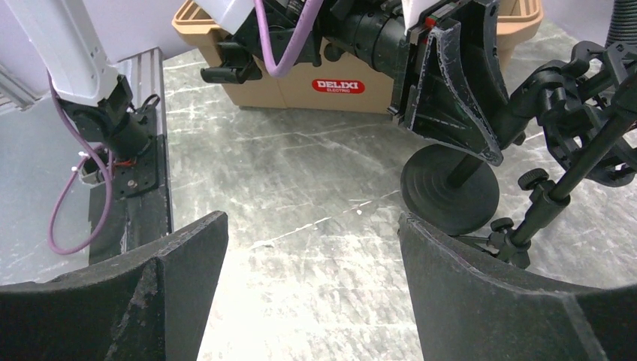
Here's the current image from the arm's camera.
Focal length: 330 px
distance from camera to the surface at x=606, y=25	487 millimeters
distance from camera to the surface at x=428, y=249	106 millimeters
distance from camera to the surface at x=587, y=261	355 millimeters
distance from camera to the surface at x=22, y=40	637 millimeters
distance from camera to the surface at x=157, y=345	89 millimeters
